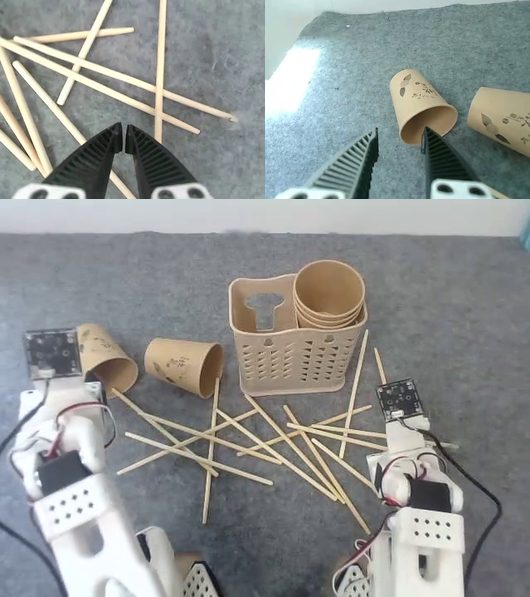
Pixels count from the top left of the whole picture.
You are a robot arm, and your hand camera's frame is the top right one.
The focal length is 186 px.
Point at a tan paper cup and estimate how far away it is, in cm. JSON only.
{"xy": [420, 104], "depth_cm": 20.3}
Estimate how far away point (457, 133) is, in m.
0.245
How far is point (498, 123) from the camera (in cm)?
19.1
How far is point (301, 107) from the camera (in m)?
0.343
